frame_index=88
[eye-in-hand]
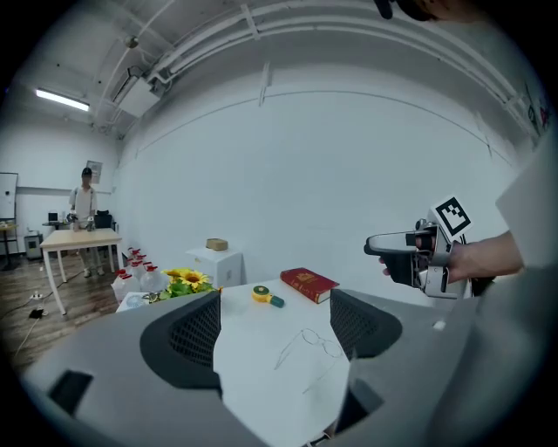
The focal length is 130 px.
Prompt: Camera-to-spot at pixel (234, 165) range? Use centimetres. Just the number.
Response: 101.6

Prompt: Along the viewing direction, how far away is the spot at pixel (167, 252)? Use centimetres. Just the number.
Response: 132.2

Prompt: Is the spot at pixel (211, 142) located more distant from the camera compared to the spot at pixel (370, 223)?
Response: yes

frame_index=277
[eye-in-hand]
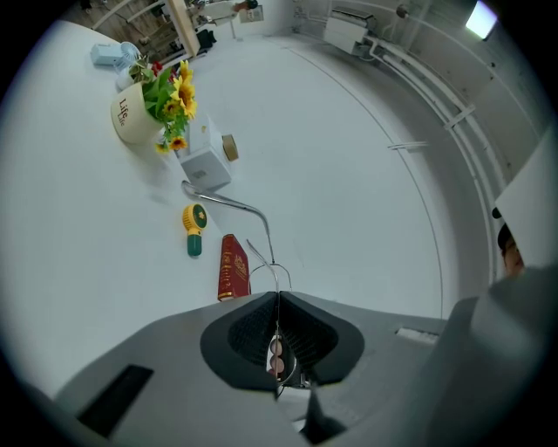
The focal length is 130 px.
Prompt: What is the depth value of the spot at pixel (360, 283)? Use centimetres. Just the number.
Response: 67.3

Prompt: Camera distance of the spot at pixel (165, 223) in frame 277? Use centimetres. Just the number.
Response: 25.3

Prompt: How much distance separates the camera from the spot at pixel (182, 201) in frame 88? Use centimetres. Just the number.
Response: 120.4

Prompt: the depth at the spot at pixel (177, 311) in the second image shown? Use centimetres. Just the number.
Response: 19.7

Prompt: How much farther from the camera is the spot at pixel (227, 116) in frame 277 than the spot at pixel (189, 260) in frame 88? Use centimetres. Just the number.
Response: 13.6

